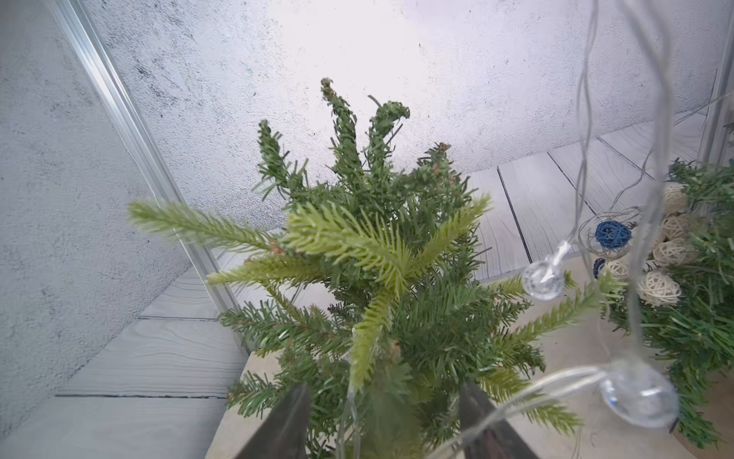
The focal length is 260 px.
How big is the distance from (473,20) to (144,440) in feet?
2.69

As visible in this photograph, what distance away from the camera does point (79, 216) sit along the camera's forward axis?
36.2cm

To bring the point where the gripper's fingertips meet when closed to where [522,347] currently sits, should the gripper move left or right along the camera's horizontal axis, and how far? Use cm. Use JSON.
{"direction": "right", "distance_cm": 10.0}

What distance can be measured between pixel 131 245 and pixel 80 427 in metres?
0.25

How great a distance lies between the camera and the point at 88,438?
29.5 cm

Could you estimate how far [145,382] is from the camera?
0.38 metres

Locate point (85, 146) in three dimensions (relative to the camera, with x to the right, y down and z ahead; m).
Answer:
(-0.449, -0.141, 0.397)

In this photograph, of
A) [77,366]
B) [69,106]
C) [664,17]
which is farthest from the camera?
[664,17]

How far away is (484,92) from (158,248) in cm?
69.2

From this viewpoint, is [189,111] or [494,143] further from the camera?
[494,143]

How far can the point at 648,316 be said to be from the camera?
0.24 meters

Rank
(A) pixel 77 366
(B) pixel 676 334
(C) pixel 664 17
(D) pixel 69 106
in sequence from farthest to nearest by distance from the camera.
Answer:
(C) pixel 664 17 > (D) pixel 69 106 > (A) pixel 77 366 > (B) pixel 676 334

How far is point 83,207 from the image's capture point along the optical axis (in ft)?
1.22

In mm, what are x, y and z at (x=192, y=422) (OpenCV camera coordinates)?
(-307, 279, 426)

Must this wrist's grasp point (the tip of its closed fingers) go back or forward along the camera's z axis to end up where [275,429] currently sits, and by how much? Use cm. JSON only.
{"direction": "back", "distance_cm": 2.7}

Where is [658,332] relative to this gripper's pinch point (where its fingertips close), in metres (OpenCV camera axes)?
(0.266, 0.027, 0.145)

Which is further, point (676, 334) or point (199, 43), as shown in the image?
point (199, 43)

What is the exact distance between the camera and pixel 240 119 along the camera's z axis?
484 millimetres

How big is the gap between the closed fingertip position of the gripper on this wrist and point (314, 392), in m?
0.08

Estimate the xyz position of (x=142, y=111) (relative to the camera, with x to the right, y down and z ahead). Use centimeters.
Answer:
(-41.9, -22.2, 45.9)

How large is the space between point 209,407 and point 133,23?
2.040ft

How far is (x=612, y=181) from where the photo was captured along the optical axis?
0.62 meters

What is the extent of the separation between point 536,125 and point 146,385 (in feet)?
2.73

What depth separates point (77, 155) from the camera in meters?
0.38

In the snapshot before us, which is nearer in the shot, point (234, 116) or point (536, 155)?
point (234, 116)

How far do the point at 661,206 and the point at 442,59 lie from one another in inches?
16.23

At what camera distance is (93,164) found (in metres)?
0.40
